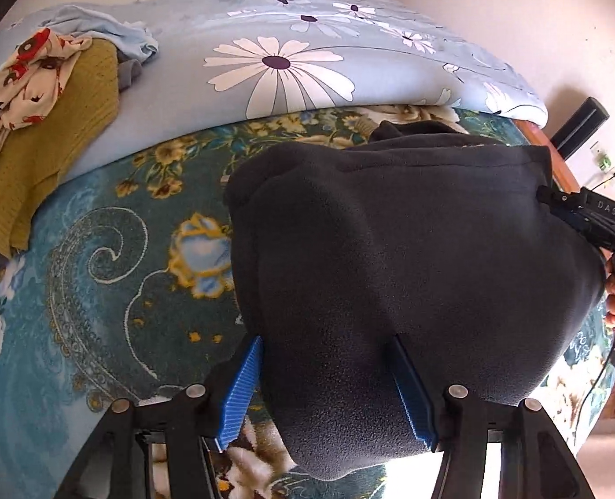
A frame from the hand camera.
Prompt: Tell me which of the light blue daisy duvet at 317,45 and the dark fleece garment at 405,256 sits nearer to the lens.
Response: The dark fleece garment sits closer.

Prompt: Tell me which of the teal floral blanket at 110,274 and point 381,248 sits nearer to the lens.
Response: Point 381,248 sits closer.

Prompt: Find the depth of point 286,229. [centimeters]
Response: It's about 12.1 centimeters away.

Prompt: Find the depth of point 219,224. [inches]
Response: Close to 9.9 inches.

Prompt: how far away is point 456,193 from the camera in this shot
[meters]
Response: About 0.154 meters from the camera.

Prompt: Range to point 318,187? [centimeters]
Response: Depth: 12.1 centimeters.

